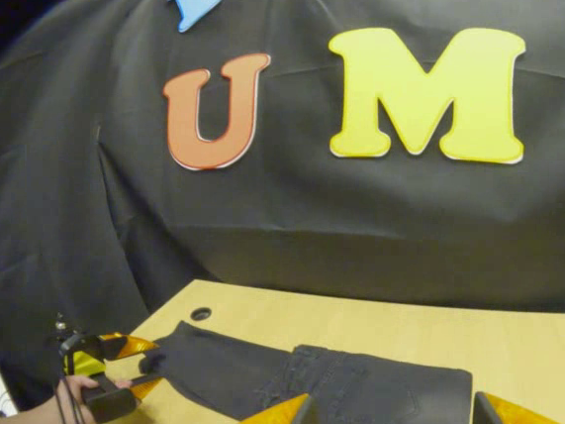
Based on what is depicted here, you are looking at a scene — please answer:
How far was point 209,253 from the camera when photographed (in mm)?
853

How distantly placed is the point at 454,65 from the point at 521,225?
369 mm

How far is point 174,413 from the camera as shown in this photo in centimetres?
43.2

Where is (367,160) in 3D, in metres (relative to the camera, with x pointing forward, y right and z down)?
(0.590, 0.157, -0.114)

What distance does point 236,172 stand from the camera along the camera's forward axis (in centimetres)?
73.3

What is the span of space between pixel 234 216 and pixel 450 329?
569 millimetres

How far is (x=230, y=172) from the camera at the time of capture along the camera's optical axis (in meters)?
0.742

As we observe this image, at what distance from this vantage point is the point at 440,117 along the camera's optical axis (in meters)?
0.501

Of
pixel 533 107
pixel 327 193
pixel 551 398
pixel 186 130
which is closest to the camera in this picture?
pixel 551 398

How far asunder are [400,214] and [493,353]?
0.358 m

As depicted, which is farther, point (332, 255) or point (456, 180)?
point (332, 255)

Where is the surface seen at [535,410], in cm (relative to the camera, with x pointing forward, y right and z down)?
(27.1, 36.5, 33.9)

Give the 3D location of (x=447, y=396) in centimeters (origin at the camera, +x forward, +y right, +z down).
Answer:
(34.3, 22.7, 30.8)

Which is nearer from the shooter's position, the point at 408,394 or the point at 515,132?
the point at 408,394

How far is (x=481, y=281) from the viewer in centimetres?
54.2

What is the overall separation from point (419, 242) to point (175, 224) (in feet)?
2.120

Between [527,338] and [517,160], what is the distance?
1.330 ft

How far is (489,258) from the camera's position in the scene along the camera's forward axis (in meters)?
0.516

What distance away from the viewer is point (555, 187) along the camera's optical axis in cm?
41.0

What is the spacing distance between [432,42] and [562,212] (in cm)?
44.6

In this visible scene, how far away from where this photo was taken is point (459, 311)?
580 mm

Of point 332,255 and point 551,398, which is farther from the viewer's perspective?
point 332,255

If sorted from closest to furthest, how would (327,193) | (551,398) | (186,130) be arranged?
(551,398) < (327,193) < (186,130)
